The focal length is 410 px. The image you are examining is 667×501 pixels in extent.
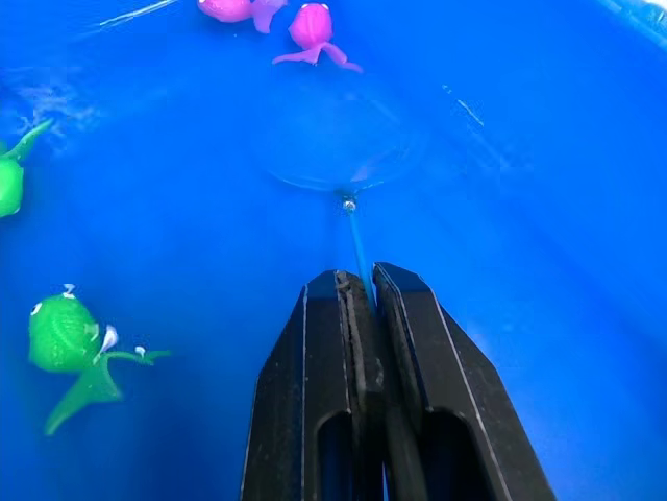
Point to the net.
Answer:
[344,158]

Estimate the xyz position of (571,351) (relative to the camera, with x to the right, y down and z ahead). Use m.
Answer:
(0.080, 0.035, 0.136)

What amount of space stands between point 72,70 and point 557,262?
0.686ft

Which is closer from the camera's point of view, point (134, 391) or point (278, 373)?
point (278, 373)

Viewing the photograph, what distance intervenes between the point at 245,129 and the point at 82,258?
0.257 ft

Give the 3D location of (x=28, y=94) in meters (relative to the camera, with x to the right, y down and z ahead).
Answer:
(-0.124, -0.062, 0.164)

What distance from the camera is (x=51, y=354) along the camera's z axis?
0.112 metres

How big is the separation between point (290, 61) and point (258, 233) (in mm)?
87

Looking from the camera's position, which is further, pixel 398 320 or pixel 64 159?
pixel 64 159

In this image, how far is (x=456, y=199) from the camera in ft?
0.525

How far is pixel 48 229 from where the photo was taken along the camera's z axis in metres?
0.147

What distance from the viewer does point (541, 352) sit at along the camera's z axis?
0.445 feet

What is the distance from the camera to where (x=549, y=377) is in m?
0.132

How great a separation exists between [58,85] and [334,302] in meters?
0.168

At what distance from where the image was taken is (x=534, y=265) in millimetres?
149

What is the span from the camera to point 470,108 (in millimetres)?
158

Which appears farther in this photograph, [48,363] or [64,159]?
[64,159]

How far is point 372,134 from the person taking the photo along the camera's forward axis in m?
0.170
